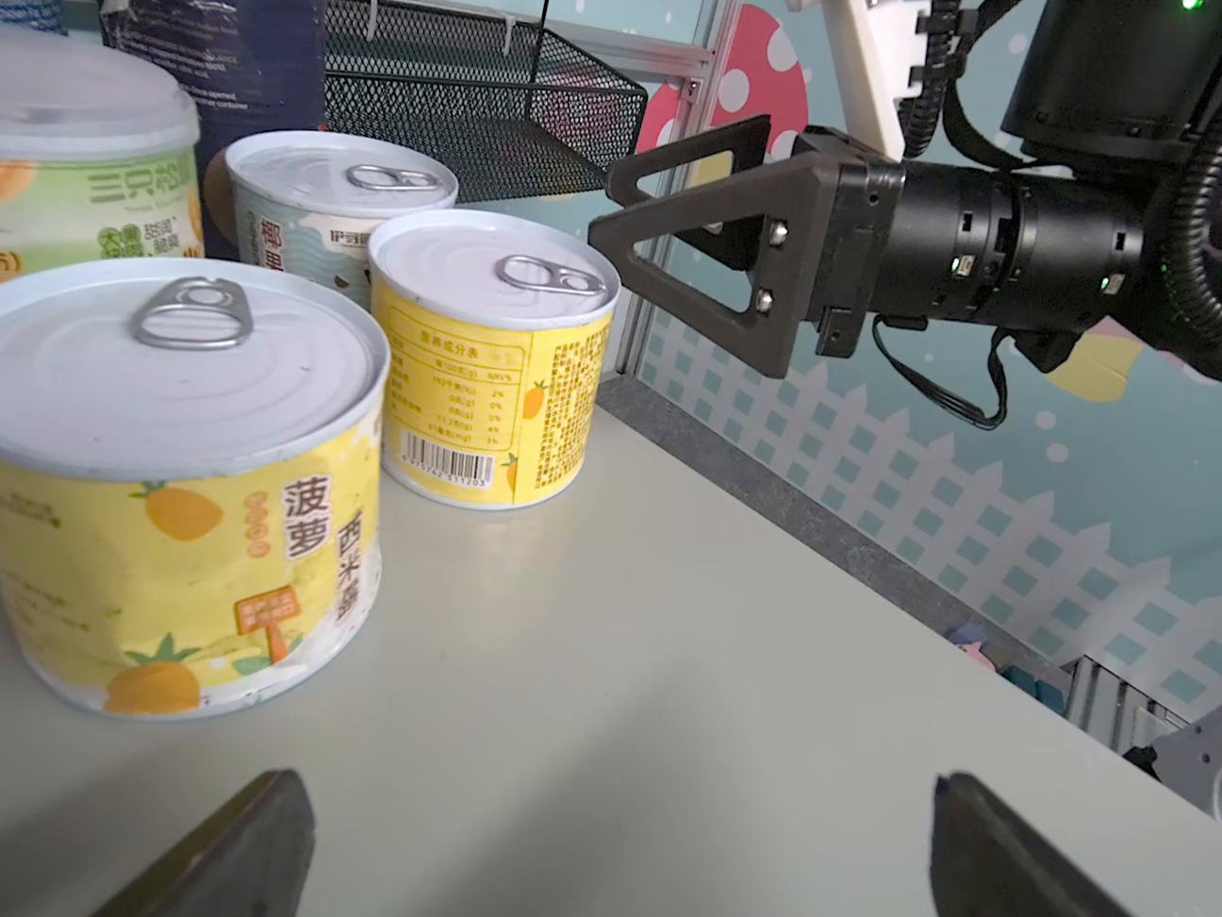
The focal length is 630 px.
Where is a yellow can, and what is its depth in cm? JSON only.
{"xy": [154, 401], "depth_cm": 11.2}
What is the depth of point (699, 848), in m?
0.134
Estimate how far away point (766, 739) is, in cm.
15.9
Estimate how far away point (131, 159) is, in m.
0.145
